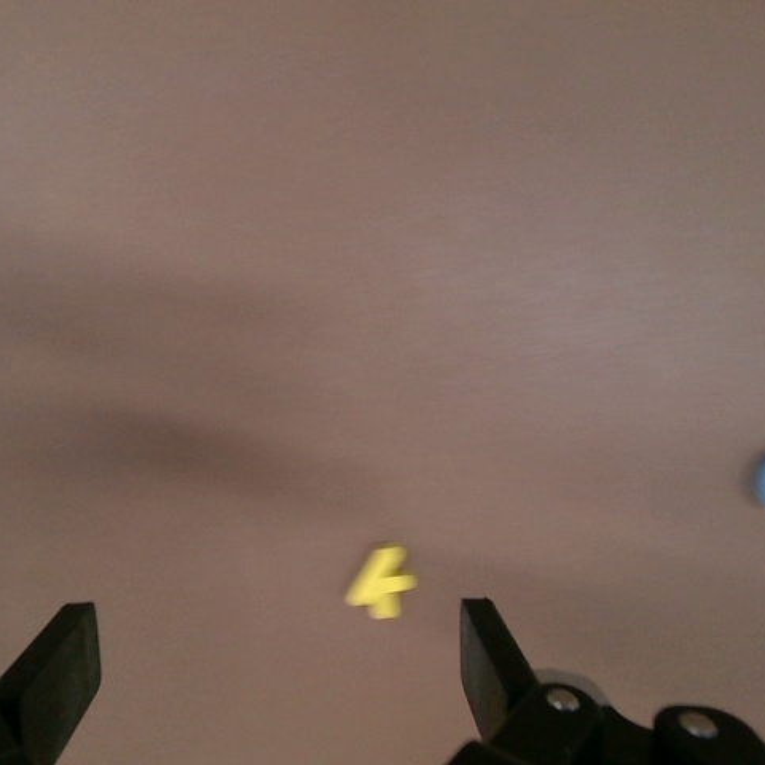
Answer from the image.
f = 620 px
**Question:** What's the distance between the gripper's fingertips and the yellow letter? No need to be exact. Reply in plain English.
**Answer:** 15cm away.

